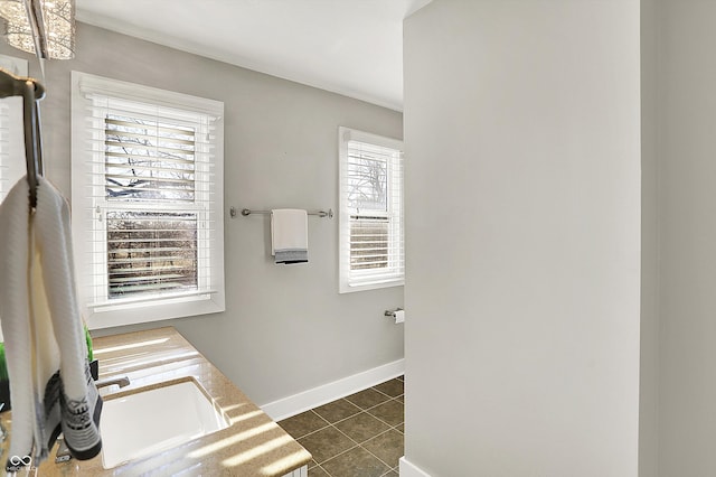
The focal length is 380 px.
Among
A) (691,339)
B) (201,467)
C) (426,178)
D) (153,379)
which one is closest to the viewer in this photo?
(201,467)

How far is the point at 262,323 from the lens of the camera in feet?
8.72

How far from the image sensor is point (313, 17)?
2033mm

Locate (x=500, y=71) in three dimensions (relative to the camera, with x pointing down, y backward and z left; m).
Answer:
(-0.70, -1.59, -0.60)

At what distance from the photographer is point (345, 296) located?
10.3ft

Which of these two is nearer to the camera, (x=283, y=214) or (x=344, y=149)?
(x=283, y=214)

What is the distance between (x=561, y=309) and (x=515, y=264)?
0.24m

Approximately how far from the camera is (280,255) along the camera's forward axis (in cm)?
259

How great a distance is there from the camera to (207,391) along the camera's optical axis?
1.43m

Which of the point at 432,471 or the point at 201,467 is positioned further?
the point at 432,471

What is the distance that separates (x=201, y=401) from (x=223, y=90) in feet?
6.25

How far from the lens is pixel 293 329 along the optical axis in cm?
283

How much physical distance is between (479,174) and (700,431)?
1.19m

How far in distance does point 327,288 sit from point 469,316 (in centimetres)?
147

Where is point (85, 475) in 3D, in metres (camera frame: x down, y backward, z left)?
(0.58, -0.93, 0.67)

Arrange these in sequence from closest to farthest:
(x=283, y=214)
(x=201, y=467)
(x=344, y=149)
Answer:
1. (x=201, y=467)
2. (x=283, y=214)
3. (x=344, y=149)

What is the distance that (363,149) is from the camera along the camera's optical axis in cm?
325

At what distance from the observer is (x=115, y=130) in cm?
207

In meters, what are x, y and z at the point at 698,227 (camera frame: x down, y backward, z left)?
(-0.04, -1.26, -1.13)

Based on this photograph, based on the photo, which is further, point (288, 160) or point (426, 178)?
point (288, 160)

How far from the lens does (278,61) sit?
99.6 inches

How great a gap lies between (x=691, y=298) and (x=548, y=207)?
537 mm

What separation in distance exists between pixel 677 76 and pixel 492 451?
1.61 m
